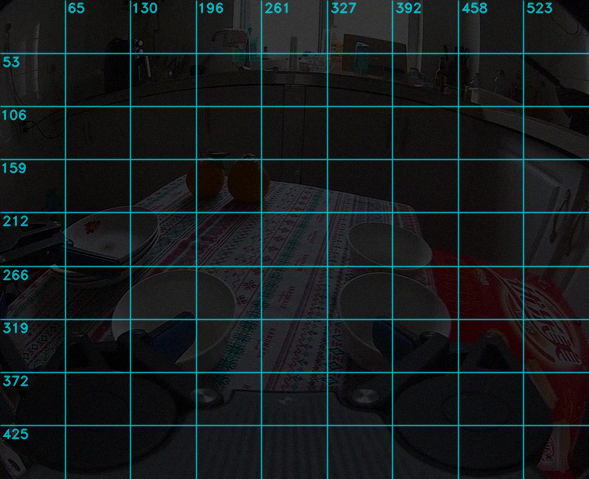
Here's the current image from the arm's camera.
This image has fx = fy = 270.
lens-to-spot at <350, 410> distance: 5 cm
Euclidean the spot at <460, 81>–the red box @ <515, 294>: 129 cm
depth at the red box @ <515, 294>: 32 cm
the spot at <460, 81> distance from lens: 100 cm
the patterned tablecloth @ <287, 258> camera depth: 38 cm
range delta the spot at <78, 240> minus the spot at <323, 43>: -82 cm
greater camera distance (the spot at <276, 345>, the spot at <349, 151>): the spot at <349, 151>
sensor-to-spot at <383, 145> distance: 99 cm
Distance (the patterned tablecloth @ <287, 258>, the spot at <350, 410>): 33 cm
